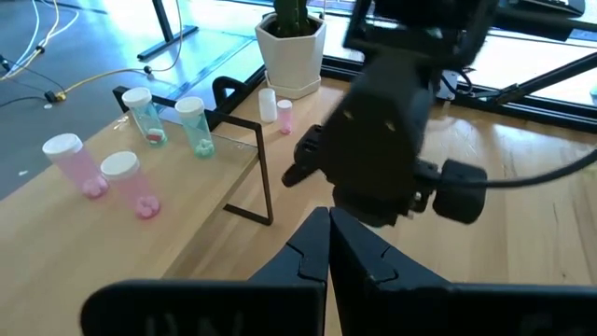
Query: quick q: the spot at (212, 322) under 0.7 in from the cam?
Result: No
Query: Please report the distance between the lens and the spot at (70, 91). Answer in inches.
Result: About 91 in
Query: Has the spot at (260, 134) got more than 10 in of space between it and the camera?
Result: Yes
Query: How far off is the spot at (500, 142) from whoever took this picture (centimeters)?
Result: About 57 cm
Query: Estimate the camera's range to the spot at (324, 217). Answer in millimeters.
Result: About 93 mm
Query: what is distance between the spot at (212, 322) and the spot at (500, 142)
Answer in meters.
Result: About 0.66 m
